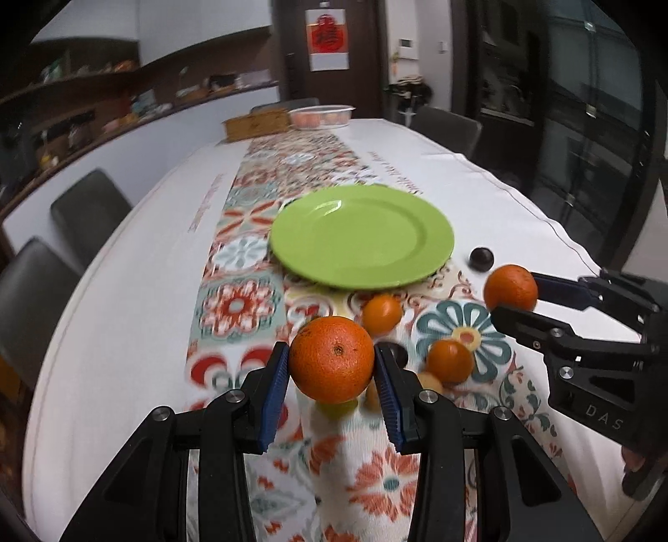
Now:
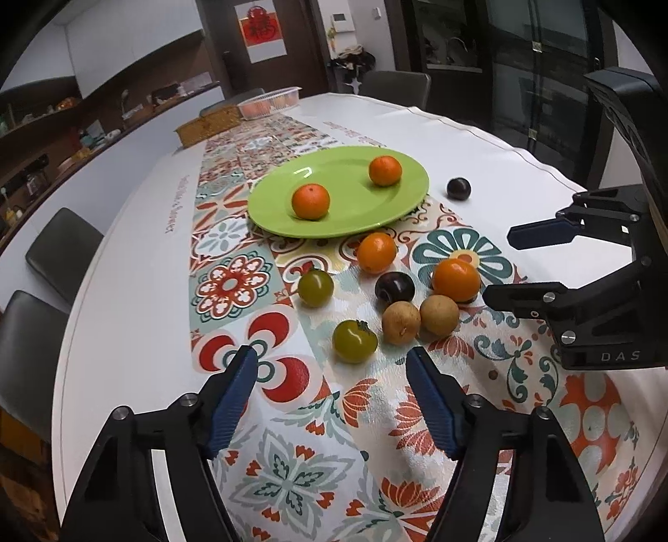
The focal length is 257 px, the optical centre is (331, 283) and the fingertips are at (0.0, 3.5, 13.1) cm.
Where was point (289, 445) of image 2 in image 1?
[254, 473]
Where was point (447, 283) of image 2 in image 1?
[440, 363]
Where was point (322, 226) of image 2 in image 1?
[337, 271]
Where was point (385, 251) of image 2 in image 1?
[390, 317]
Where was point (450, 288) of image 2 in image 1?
[443, 367]
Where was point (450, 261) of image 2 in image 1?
[449, 342]
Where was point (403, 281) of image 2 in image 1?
[399, 352]
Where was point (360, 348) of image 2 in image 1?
[340, 404]
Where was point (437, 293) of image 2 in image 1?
[428, 370]
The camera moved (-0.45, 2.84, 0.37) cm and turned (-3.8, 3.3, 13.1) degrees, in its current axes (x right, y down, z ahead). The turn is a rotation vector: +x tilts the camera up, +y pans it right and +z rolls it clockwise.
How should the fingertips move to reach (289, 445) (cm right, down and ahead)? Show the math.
In image 1: (254, 473)
Lens distortion: too large to triangulate
Depth ≈ 13.6 cm
Right of the camera ≈ -2.6 cm
Down from the camera ≈ 10.1 cm
From the fingertips = (right, down, depth) − fingertips = (-2.6, 10.1, 13.6) − (0.0, 3.5, 13.1) = (-2.6, 6.6, 0.5) cm
Between the fingers? no
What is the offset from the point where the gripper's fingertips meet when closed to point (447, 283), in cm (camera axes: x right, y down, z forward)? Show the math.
In image 1: (440, 363)
Lens distortion: too large to triangulate
Depth ≈ 16.8 cm
Right of the camera ≈ 8.2 cm
Down from the camera ≈ 0.0 cm
From the fingertips = (right, down, depth) − fingertips = (8.2, 0.0, 16.8) − (0.0, 3.5, 13.1) = (8.2, -3.5, 3.7) cm
Between the fingers? no
